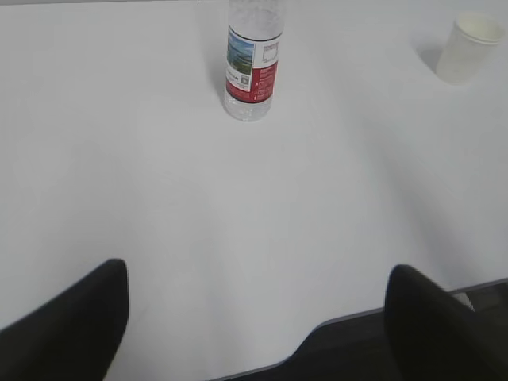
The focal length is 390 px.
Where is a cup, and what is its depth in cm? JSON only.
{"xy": [469, 48], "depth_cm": 56.1}
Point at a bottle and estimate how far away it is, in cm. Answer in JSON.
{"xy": [252, 67], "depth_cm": 45.2}
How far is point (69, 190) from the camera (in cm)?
41.5
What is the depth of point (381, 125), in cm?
52.3
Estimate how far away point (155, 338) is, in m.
0.333
